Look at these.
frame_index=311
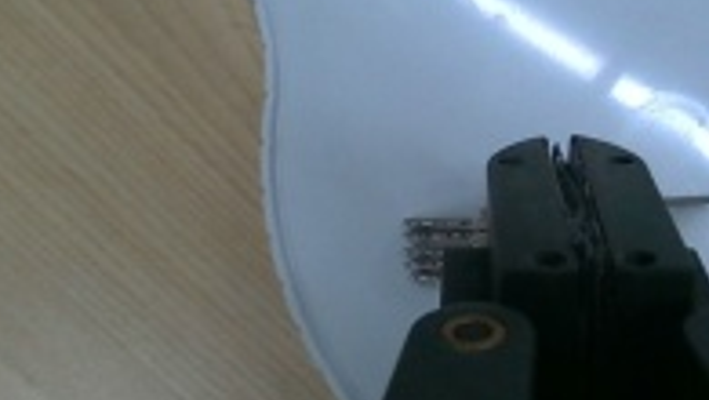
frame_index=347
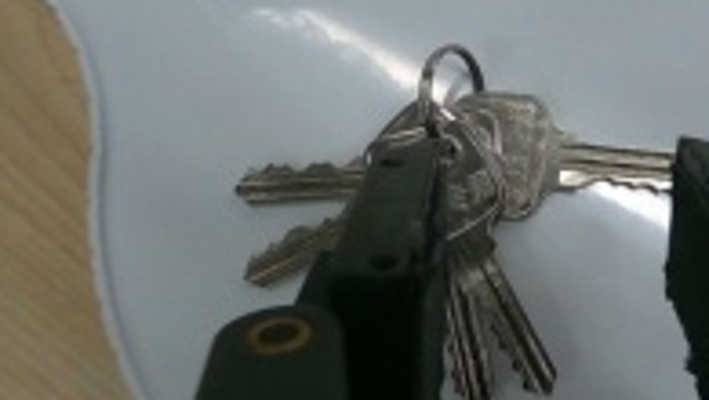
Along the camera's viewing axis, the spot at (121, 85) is 167 mm out.
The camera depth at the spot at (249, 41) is 165 mm.
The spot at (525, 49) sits 155 mm from the camera.
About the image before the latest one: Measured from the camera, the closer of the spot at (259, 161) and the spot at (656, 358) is the spot at (656, 358).
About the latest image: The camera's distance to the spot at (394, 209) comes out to 87 mm.
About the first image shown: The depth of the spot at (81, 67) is 199 mm.
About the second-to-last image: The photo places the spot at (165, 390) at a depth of 191 mm.
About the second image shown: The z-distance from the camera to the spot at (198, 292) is 159 mm.
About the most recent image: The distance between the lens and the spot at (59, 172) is 182 mm.
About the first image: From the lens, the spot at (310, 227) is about 168 mm away.
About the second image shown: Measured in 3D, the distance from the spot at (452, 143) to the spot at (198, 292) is 56 mm.
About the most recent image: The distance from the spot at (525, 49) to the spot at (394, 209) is 80 mm.
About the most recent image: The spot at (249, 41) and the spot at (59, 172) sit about 51 mm from each other.
